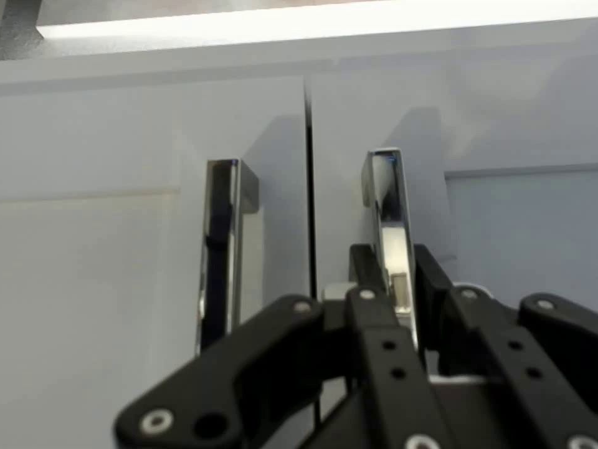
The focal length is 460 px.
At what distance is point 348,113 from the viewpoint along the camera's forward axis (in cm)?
21.6

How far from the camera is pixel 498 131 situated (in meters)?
0.206

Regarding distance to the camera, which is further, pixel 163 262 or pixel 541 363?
pixel 163 262

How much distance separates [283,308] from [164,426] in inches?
1.74

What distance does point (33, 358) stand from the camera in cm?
18.8

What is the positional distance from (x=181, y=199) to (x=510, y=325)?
147mm

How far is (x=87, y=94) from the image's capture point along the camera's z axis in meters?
0.232

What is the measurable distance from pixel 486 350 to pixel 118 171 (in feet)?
0.587

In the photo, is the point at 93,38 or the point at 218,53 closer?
the point at 218,53

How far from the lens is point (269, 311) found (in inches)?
4.65

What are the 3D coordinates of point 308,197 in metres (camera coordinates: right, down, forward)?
(0.004, -0.012, 0.202)

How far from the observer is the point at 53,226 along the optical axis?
0.685 ft

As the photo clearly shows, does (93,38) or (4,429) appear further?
(93,38)

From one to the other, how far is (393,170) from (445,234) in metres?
0.039

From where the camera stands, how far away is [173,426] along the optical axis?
0.082 m

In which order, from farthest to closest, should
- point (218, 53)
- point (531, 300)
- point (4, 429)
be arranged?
point (218, 53), point (4, 429), point (531, 300)

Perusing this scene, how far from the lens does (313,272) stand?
0.623ft

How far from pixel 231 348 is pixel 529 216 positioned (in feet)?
0.475

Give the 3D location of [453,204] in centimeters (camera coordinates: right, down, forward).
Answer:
(6.6, -0.8, 19.5)

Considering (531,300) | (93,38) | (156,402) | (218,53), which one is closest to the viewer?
(156,402)

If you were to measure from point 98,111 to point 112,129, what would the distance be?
1.4 cm

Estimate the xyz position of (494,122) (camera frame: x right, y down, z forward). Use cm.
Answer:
(8.9, -4.6, 20.7)

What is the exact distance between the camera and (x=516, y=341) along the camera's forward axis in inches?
3.85
